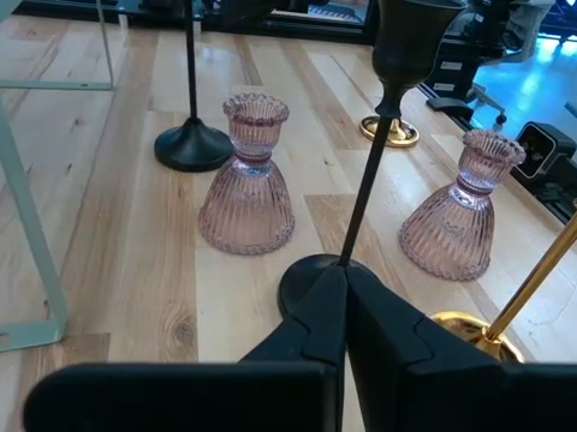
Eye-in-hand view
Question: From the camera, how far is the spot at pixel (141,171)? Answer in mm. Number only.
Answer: 330

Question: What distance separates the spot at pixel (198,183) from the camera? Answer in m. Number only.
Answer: 0.327

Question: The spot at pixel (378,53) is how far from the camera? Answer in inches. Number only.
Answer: 5.9

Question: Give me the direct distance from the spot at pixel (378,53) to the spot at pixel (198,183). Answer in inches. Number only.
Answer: 8.3

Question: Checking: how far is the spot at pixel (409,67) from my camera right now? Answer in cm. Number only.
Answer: 14.6

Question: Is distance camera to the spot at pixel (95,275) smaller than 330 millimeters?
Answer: Yep.

